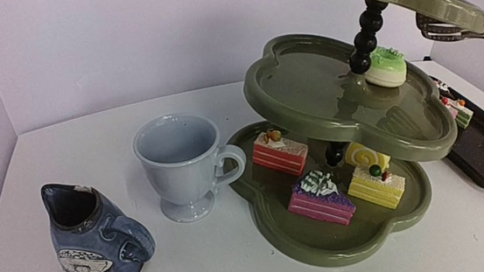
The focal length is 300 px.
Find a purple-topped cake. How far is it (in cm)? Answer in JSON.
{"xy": [316, 199], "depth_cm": 31.9}
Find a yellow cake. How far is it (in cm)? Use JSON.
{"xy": [368, 187], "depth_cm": 34.3}
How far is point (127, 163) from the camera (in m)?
0.383
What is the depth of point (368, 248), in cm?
29.1
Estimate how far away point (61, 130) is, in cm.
43.0
